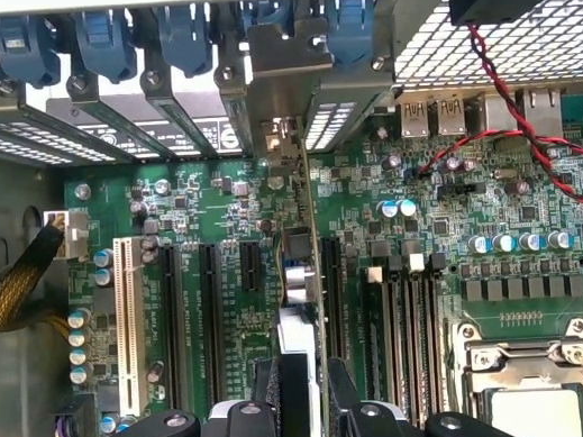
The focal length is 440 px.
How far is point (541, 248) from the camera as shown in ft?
0.765

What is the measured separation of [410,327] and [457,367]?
0.105 feet

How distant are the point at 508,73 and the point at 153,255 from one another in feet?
0.592

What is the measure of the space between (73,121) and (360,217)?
14.2 centimetres

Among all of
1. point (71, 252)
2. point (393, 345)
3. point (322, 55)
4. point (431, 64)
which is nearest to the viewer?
point (322, 55)

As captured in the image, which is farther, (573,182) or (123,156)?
(573,182)

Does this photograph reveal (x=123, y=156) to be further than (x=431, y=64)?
Yes

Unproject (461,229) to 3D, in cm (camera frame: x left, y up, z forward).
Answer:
(-8.7, -0.6, 23.2)

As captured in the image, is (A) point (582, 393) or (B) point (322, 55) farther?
(A) point (582, 393)

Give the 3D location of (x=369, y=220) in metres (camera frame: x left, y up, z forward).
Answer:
(-0.040, -0.001, 0.230)

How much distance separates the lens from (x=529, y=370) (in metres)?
0.227

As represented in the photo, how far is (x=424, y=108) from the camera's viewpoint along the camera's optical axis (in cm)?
21.5

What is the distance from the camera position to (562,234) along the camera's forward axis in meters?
0.228

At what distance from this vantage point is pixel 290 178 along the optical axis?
22.7 cm

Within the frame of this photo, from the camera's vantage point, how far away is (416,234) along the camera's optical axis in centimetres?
23.1

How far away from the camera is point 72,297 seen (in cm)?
22.2

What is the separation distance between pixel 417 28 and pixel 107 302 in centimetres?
18.7

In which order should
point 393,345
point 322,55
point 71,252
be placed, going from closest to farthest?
point 322,55, point 71,252, point 393,345

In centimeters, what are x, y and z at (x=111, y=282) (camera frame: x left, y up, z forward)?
(9.1, -3.2, 21.9)

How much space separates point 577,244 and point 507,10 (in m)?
0.180

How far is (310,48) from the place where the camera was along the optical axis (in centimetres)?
11.3

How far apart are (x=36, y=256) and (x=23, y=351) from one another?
5.9 cm

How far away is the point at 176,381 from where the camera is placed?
0.730 feet
